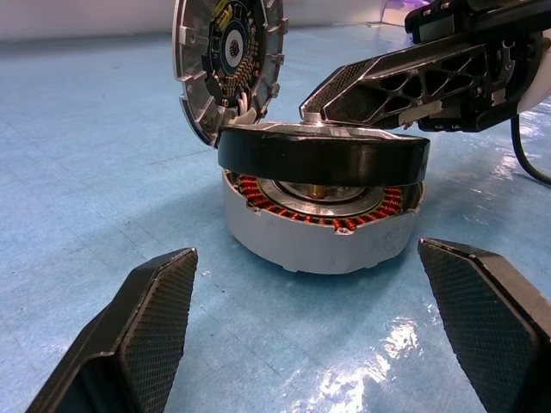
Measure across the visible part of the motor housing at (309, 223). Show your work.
True size ≈ 8.0 cm
Edges: (226, 219), (413, 230)
Size in pixels = √((413 − 226)² + (230 − 219)²) = 187 px
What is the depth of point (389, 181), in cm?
11.7
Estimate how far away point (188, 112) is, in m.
0.130
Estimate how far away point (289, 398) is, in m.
0.105
